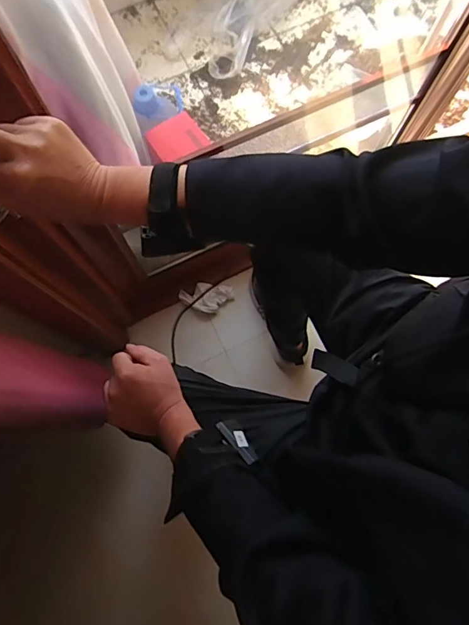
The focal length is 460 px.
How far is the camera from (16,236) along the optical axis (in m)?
0.572

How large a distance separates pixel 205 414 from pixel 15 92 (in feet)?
1.368

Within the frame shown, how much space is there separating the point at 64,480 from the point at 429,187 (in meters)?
1.163

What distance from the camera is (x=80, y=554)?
44.77 inches

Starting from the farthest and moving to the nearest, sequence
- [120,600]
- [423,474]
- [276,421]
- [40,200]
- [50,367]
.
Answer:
[120,600], [50,367], [276,421], [40,200], [423,474]

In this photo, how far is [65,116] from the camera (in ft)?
2.255

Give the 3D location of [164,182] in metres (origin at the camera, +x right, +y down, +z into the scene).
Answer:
(-0.065, -0.122, 0.425)

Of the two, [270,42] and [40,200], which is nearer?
[40,200]

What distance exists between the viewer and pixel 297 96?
1.360 meters

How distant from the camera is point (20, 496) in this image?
112.3 cm

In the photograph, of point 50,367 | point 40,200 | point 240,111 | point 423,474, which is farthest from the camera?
point 240,111

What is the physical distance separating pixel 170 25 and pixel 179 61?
0.458 feet

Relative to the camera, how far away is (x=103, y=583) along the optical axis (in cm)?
112.7

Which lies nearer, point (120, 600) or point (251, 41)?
point (120, 600)

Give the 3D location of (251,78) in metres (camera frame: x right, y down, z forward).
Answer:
(0.053, -0.727, 1.406)

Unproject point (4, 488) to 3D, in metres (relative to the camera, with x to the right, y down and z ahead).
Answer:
(-0.562, 0.430, 1.123)

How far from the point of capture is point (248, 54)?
1.418 m

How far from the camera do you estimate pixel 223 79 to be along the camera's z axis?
140.9 centimetres

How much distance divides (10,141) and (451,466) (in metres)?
0.408

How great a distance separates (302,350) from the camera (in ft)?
3.480

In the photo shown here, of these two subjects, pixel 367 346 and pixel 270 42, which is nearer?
pixel 367 346

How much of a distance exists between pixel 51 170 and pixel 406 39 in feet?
4.847

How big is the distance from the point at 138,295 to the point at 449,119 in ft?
3.528
